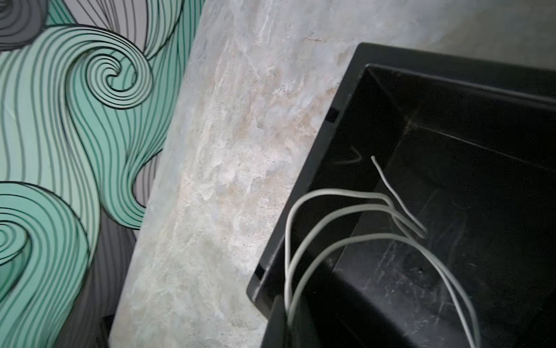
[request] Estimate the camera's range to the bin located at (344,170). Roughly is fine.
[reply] about 5 inches
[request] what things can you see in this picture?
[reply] black bin, pale cables, marbled surface, swirly patterned fabric or mat
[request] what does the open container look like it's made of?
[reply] it looks like it's made of black plastic.
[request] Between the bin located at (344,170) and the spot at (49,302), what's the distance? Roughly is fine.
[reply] about 24 inches
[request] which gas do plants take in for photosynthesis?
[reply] carbon dioxide
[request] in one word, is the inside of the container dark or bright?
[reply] dark
